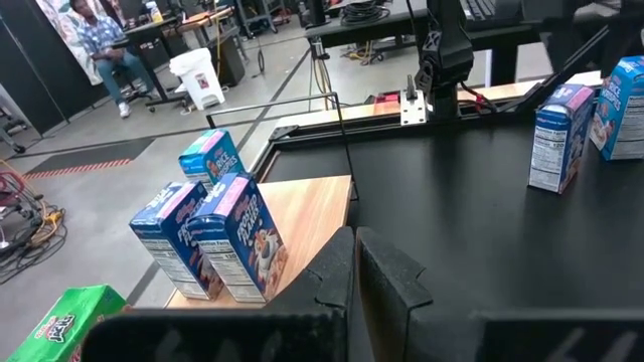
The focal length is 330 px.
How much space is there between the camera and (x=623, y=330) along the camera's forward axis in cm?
3.5

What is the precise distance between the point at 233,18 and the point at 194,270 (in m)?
5.668

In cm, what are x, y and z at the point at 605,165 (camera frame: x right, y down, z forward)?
(39.6, -2.6, 45.5)

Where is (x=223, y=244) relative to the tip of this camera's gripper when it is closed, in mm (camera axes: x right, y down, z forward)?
(-101, 36, 184)

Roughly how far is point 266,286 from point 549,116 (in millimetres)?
378

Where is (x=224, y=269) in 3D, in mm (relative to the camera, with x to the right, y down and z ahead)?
(-97, 84, 317)

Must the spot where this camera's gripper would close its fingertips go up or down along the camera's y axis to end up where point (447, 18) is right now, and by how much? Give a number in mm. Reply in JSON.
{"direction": "up", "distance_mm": 288}

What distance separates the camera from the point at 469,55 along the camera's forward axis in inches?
21.72

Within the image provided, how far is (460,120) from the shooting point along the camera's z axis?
0.614 metres

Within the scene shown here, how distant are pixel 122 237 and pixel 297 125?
185.4cm

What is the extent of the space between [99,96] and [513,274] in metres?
6.093

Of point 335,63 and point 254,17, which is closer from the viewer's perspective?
point 335,63

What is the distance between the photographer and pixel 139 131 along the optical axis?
3.641m

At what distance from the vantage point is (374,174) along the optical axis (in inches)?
22.36

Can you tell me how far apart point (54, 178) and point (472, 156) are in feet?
12.612

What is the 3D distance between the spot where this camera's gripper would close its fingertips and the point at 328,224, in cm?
31.2

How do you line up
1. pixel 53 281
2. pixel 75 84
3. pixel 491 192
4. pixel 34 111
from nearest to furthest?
1. pixel 491 192
2. pixel 53 281
3. pixel 34 111
4. pixel 75 84

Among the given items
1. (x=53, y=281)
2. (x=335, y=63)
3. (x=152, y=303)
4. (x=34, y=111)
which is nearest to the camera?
(x=152, y=303)

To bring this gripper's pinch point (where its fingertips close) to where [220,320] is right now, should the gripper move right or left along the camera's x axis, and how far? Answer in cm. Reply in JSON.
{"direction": "left", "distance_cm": 2.1}

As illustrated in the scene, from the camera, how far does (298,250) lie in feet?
1.294

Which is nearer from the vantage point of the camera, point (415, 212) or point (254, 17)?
point (415, 212)

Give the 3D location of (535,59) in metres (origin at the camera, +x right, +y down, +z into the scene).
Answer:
(1.649, -0.971, 2.522)

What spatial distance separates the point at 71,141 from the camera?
3922mm

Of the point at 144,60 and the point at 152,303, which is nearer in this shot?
the point at 152,303

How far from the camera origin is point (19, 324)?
1662 mm

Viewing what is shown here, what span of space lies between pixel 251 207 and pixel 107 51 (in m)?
4.416

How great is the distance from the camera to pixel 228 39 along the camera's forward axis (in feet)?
13.340
